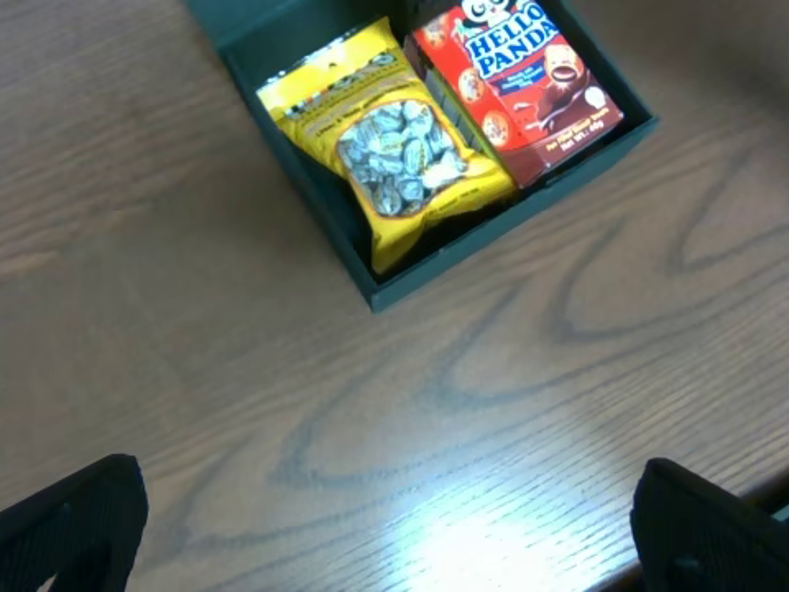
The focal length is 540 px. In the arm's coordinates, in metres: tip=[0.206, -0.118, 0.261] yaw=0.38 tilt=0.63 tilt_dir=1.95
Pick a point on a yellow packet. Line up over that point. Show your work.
Yellow packet: at (352, 107)
Going straight down, the gripper lands at: (381, 418)
Offset right in the picture ≈ -0.022 m
Offset up in the picture ≈ 0.204 m
Picture right, in the arm's axes = (cos(yaw), sin(yaw)) = (cos(0.38), sin(0.38)) = (0.929, 0.371)
Picture up, in the arm's axes = (-sin(yaw), cos(yaw)) = (-0.371, 0.929)
Move = offset right × picture right + offset up × picture up = -0.022 × (0.929, 0.371) + 0.204 × (-0.371, 0.929) = (-0.096, 0.181) m
Goal = tip + move = (0.206, -0.118) + (-0.096, 0.181) = (0.110, 0.063) m
Length of the move = √((-0.096)² + 0.181²) = 0.205 m
Lined up before moving (within 0.02 m)? 0.205 ≥ 0.02, so no
